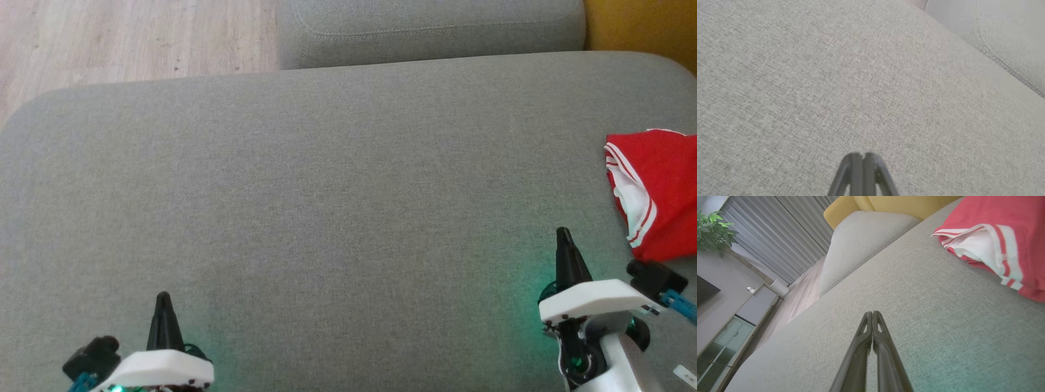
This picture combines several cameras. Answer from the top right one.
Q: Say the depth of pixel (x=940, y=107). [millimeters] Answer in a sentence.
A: The depth of pixel (x=940, y=107) is 237 mm.
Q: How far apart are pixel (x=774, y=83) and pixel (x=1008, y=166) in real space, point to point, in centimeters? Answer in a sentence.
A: The real-world distance between pixel (x=774, y=83) and pixel (x=1008, y=166) is approximately 16.8 cm.
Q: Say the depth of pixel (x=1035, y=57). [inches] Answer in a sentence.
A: The distance between the lens and pixel (x=1035, y=57) is 24.8 in.
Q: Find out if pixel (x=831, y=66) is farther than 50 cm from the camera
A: no
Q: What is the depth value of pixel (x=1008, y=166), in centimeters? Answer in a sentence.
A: Relative to the camera, pixel (x=1008, y=166) sits at a depth of 23.2 cm.
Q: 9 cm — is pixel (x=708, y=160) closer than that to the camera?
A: no
